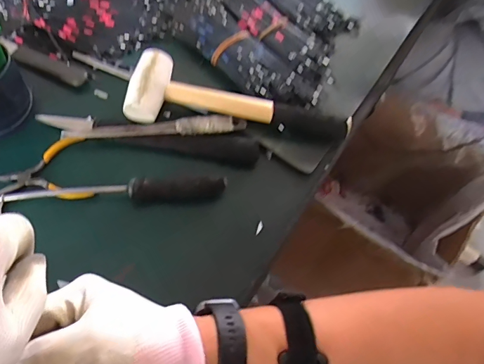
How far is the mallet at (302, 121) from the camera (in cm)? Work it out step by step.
Endpoints: (124, 97), (350, 118)
Physical span ~ 26.2 cm
Apparent span = sqrt((350 - 124)**2 + (118 - 97)**2) = 227 px
Focal length ~ 390 px
Distance = focal length * physical span / apparent span = 390 * 26.2 / 227 = 45.0 cm
